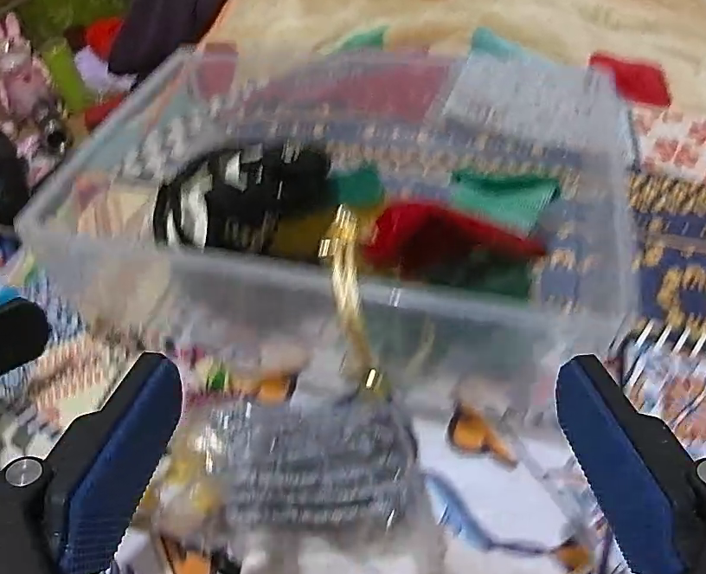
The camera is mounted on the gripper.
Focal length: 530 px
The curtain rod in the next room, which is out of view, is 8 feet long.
What's the straight distance from pixel (52, 381) over to the point seen at (321, 474)? Use a full sentence.
The Euclidean distance from pixel (52, 381) to the point seen at (321, 474) measures 174 mm.

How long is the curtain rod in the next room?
8 feet long

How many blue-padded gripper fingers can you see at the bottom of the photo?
There are two blue-padded gripper fingers.

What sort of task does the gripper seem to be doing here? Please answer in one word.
Sorting

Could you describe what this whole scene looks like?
A clear plastic box sits on patterned fabrics, with black-and-white, red, green and yellow items in it or showing through it. In front of it, between two blue-padded gripper fingers, is a grey ridged item that seems to be in clear plastic, with a gold-coloured piece above it. The picture is a bit blurry, and more colourful things are scattered in the background.

